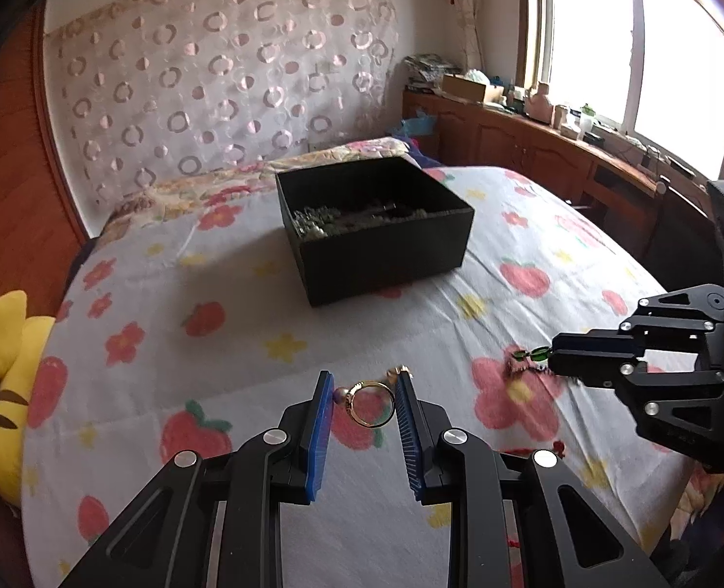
- estimated depth of the strawberry-print sheet at 249,315: 20.2cm.
- estimated depth of the surface at 412,506: 11.3cm.
- estimated depth of the surface at 523,382: 16.0cm.
- estimated depth of the surface at 181,348: 17.9cm.
- estimated depth of the surface at 305,258: 17.5cm.
